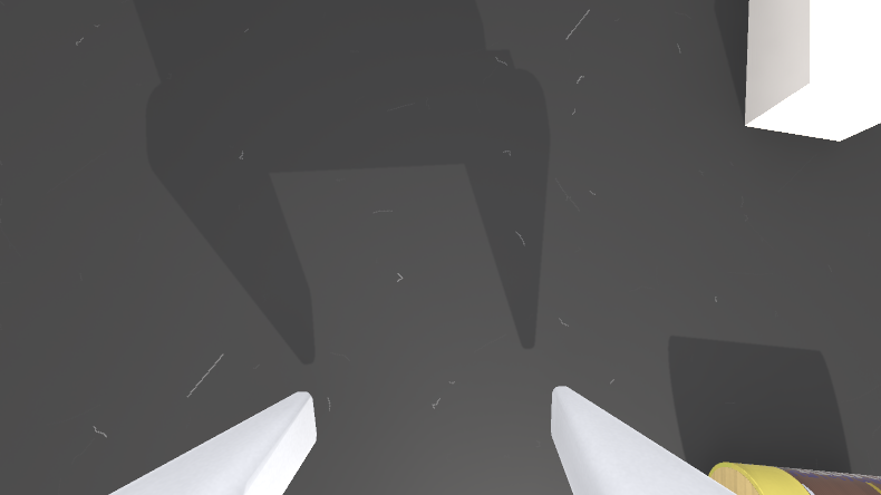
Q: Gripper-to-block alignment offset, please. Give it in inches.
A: right 4.8 inches, up 3.9 inches
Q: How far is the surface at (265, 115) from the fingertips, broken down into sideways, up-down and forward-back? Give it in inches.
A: left 2.4 inches, up 3.4 inches, forward 1.8 inches
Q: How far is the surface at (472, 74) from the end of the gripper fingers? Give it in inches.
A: roughly 4.6 inches
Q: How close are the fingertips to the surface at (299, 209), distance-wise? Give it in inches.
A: roughly 3.2 inches
